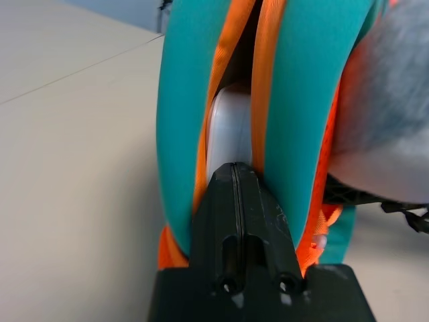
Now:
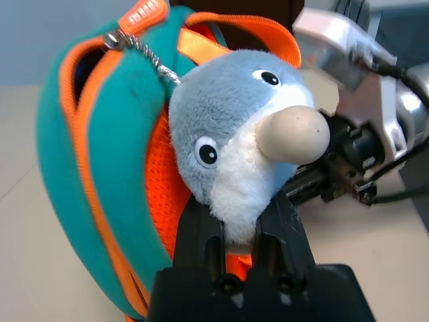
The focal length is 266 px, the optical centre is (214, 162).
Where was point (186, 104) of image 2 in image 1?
moved
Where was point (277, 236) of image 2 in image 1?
on the gripper
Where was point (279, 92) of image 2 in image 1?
out of view
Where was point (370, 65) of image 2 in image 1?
out of view
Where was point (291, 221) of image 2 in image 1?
on the gripper
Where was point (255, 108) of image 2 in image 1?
out of view
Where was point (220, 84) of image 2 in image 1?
out of view
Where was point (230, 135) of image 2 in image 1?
out of view
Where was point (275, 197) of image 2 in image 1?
on the gripper
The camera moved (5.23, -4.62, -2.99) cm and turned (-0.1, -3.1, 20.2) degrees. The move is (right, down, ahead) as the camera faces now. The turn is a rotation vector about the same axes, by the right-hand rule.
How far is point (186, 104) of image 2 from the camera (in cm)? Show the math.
Same point in image 1: it moved, so can't triangulate
Depth by eye ≈ 9.6 cm
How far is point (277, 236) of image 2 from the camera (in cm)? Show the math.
Same point in image 1: it moves with the camera, so can't triangulate
Depth by eye ≈ 8.0 cm
